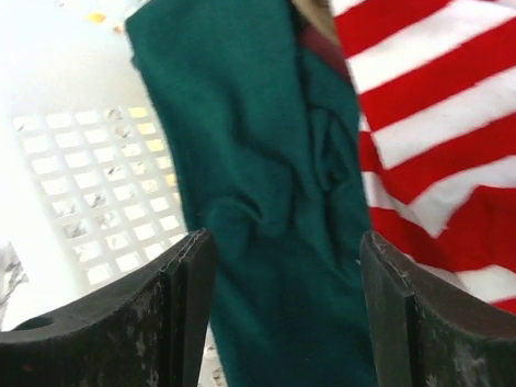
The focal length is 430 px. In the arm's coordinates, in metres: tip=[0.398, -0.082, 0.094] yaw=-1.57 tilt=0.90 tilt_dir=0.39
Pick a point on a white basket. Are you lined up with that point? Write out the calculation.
White basket: at (69, 139)
Spot straight below the gripper: (344, 220)
Error right in the picture ~ -0.103 m
Error up in the picture ~ 0.039 m
Picture right, in the arm's axes = (cos(yaw), sin(yaw)) = (cos(-1.57), sin(-1.57)) = (0.001, -1.000)
Picture up, in the arm's axes = (-sin(yaw), cos(yaw)) = (1.000, 0.001)
Move = error right * picture right + error up * picture up = -0.103 * (0.001, -1.000) + 0.039 * (1.000, 0.001) = (0.039, 0.103) m
Goal = tip + move = (0.398, -0.082) + (0.039, 0.103) = (0.437, 0.021) m
Distance to move = sqrt(0.039**2 + 0.103**2) = 0.110 m
Lined up (within 0.02 m)? 0.110 >= 0.02, so no
